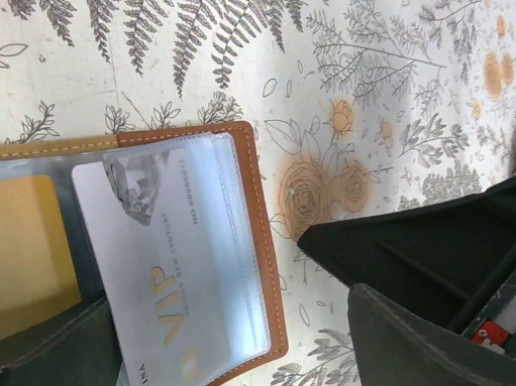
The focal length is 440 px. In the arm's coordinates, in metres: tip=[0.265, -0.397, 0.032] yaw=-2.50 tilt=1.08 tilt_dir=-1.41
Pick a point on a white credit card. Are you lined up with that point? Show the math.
White credit card: pixel (141, 203)
Where the gripper would land, going straight down: (217, 290)
Error right in the picture ~ -0.033 m
Error up in the picture ~ 0.030 m
Picture right, in the arm's axes = (cos(yaw), sin(yaw)) = (cos(-2.50), sin(-2.50)) = (-0.801, -0.598)
Picture up, in the arm's axes = (-sin(yaw), cos(yaw)) = (0.598, -0.801)
Move = error right * picture right + error up * picture up = -0.033 * (-0.801, -0.598) + 0.030 * (0.598, -0.801) = (0.044, -0.004) m
New position = tip + move = (0.265, -0.397) + (0.044, -0.004) = (0.309, -0.401) m
Length of the move = sqrt(0.044**2 + (-0.004)**2) = 0.044 m
Lined up (within 0.02 m)? 0.044 >= 0.02, so no
